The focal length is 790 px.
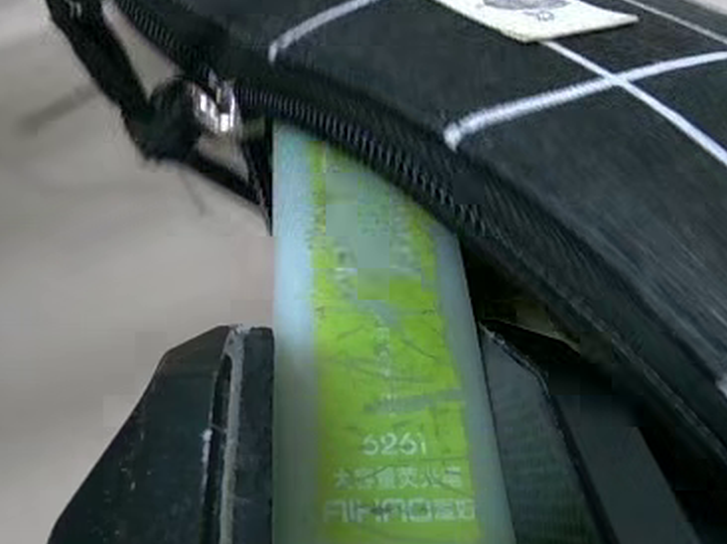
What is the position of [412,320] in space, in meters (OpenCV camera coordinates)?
(0.005, 0.005, 0.087)

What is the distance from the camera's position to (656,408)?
0.237 feet

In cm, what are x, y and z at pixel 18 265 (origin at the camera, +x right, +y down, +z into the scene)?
(-10.8, -0.2, 23.6)

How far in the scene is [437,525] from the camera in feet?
0.236

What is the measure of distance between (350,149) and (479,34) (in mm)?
26

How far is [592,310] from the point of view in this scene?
77mm

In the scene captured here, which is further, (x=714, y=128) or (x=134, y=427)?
(x=714, y=128)

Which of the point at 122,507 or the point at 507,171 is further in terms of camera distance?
the point at 507,171

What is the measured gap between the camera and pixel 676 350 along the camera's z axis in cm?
7.1

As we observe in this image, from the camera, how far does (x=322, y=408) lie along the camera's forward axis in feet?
0.262

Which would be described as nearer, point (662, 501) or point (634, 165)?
point (662, 501)

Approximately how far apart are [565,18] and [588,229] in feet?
0.153

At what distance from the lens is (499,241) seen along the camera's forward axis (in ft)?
0.288

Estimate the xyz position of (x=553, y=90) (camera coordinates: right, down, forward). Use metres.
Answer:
(0.024, -0.023, 0.101)

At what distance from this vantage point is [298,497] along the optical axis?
0.073m

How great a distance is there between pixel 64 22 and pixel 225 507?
15.8 centimetres

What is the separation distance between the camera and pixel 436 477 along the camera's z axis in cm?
7.5

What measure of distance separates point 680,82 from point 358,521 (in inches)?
2.67

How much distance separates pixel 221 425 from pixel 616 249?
0.041m

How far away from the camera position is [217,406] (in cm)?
7.4
